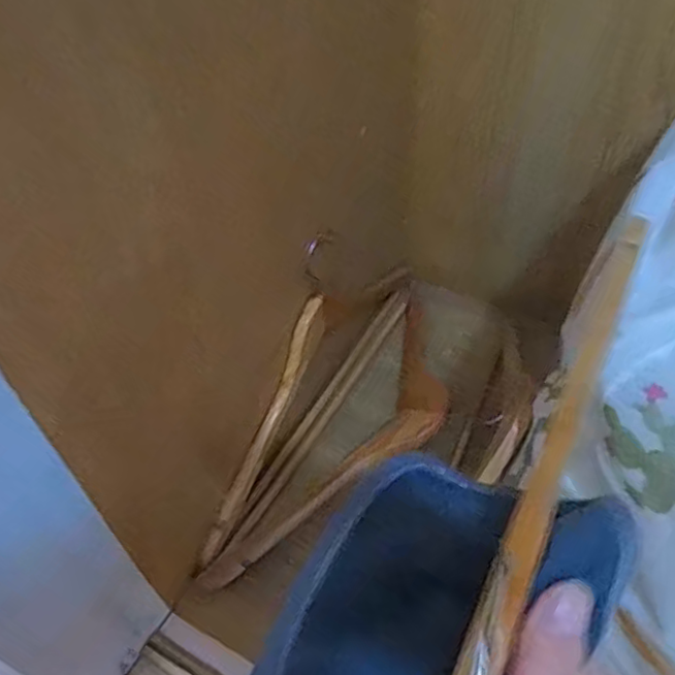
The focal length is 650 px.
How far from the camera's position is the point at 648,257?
1.216 feet

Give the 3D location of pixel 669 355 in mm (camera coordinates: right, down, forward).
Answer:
(170, 9, 334)

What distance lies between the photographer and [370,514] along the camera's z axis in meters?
0.241

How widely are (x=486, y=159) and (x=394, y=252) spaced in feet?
0.475

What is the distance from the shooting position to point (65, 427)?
38.6 cm

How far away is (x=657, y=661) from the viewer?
362 mm

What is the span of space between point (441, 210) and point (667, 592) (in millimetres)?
497

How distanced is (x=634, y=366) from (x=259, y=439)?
1.159 ft

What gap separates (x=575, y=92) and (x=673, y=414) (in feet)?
1.211

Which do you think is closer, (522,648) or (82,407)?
(522,648)

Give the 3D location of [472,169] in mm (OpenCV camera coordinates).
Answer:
(143, -178, 688)

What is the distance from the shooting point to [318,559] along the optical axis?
234 millimetres

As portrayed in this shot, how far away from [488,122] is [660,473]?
419 millimetres

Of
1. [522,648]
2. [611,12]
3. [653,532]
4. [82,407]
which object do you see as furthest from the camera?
[611,12]

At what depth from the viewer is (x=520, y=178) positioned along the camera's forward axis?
669 mm

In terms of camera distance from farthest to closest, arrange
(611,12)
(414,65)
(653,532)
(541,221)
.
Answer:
(541,221)
(414,65)
(611,12)
(653,532)

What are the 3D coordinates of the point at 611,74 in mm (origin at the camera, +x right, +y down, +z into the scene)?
(234, -225, 556)

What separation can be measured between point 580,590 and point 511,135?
1.711 feet

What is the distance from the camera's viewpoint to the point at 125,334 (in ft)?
1.313

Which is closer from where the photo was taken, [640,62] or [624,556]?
[624,556]

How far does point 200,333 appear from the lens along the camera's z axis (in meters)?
0.468

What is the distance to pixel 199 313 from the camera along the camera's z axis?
454 millimetres

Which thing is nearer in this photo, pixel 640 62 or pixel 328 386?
pixel 640 62
